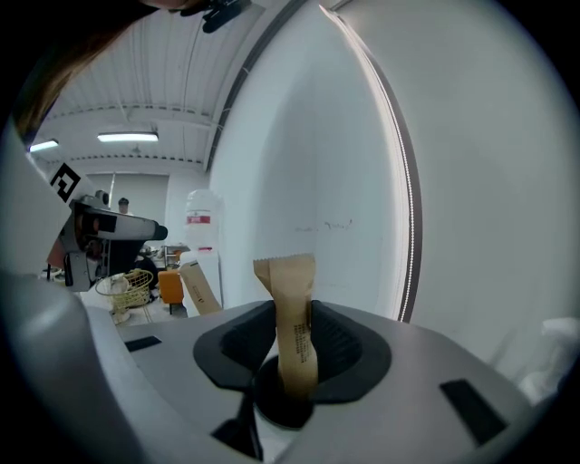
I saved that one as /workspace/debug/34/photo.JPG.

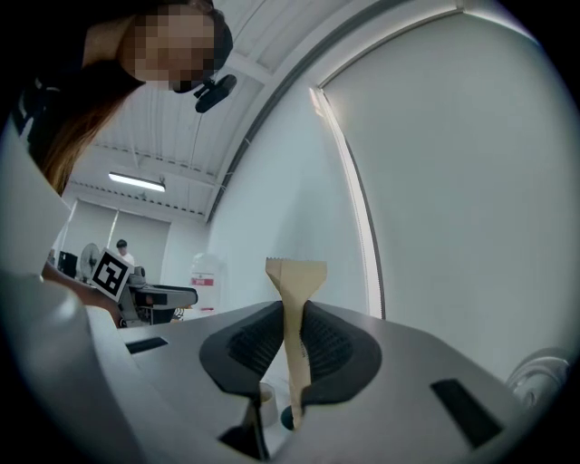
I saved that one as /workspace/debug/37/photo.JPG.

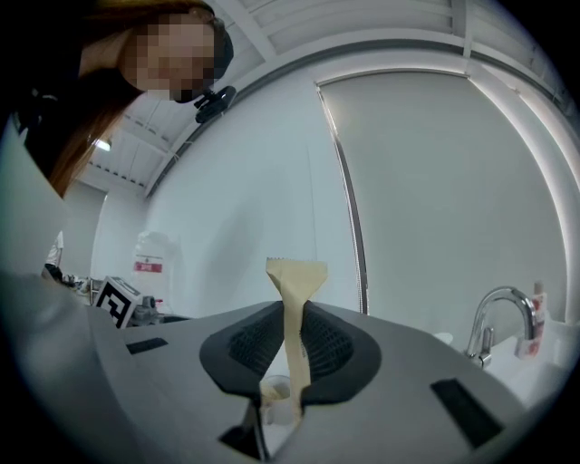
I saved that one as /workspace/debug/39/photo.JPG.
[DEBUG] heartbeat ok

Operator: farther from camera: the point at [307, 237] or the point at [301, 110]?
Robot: point at [301, 110]
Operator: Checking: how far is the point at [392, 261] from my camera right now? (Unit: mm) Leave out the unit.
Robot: 413
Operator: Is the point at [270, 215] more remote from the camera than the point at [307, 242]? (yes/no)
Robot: yes
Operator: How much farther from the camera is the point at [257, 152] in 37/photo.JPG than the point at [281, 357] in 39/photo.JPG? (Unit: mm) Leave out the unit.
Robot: 881
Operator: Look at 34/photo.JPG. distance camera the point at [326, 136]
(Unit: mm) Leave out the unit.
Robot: 208
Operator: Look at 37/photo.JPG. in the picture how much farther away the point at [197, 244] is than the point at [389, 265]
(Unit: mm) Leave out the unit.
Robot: 3670
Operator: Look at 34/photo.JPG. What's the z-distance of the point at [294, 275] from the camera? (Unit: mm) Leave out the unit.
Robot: 103
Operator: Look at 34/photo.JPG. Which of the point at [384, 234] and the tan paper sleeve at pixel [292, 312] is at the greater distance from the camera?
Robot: point at [384, 234]
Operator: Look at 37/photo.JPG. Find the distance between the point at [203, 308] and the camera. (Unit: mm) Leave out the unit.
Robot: 1036
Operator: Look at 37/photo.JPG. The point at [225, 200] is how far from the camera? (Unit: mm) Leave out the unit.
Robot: 2110
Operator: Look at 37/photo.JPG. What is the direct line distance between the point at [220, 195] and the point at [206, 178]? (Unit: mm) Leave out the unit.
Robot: 632
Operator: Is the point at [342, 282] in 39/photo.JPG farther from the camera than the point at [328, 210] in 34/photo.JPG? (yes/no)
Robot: yes
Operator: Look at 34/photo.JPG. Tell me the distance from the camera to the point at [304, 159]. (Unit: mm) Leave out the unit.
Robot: 255
